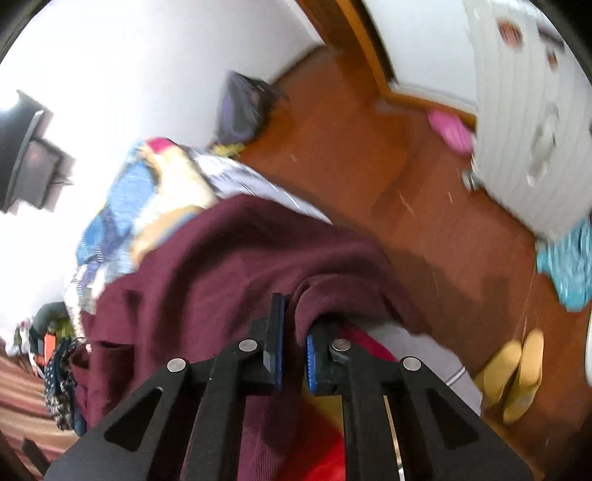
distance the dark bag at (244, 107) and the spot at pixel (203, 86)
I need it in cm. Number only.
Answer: 40.6
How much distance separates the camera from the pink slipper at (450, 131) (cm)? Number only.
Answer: 58.6
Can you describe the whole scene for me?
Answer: A black two-fingered gripper is positioned over a pile of fabric, with a maroon cloth on top and patterned and red cloth around it. Beyond the pile is a reddish-brown floor with some footwear on it, next to white walls and a white slatted panel.
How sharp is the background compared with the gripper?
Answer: Blurrier than the gripper.
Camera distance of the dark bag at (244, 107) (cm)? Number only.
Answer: 114.5
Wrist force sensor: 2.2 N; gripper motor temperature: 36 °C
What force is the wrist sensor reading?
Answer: The wrist force sensor reads 2.2 N.
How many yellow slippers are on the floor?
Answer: There are two yellow slippers on the floor.
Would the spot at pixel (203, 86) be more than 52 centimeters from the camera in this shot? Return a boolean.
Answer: True
